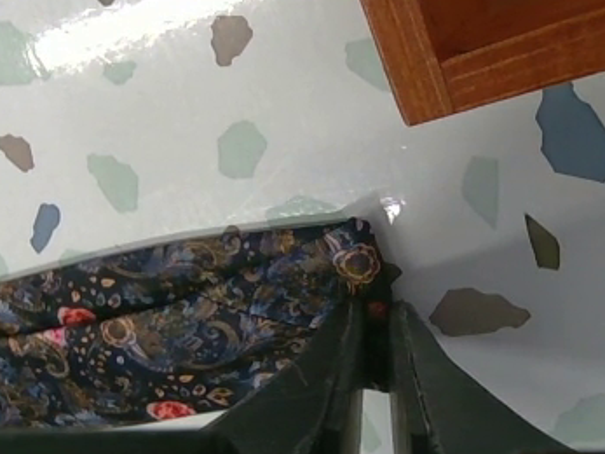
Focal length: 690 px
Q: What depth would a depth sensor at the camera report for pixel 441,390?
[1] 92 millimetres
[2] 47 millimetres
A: 1
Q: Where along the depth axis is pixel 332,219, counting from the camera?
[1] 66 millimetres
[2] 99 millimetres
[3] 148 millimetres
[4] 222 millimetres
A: 3
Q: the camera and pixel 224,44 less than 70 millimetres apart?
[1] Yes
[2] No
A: 2
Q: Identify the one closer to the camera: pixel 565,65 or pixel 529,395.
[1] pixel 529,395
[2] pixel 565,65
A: 2
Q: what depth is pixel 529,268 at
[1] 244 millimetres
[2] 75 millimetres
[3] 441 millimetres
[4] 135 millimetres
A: 4
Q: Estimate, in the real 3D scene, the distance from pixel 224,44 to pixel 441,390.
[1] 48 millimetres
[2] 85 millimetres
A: 2
